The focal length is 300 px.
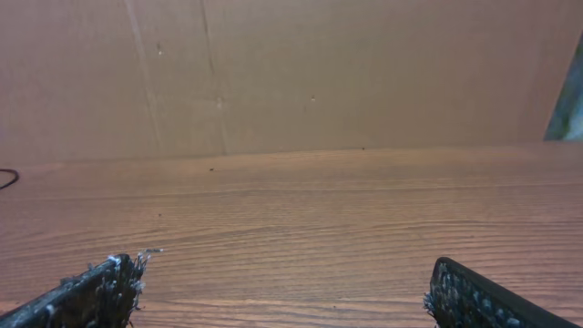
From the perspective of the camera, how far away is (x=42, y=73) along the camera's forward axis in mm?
598

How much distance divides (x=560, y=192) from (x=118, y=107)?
799mm

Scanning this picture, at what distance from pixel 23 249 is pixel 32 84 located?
386 mm

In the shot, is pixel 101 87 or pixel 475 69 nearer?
pixel 475 69

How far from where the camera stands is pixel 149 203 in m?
0.486

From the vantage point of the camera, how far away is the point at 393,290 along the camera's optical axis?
0.301 meters

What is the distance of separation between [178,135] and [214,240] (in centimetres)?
32.6

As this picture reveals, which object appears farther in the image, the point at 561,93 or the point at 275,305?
the point at 561,93

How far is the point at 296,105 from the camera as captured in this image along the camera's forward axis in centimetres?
59.9

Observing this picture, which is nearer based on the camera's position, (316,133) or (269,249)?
(269,249)

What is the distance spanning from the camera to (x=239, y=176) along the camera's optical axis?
0.553 meters

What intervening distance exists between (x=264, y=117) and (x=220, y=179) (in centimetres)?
16.0

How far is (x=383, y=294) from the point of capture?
29.7 cm

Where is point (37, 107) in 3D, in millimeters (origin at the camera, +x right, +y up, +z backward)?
(-538, 119, -627)

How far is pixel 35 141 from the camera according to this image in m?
0.661

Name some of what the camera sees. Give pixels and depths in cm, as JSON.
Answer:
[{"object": "brown backdrop", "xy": [292, 74], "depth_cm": 57.5}]

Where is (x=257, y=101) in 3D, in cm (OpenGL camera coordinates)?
(-6.4, 12.4, -60.0)

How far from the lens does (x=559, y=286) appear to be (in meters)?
0.290
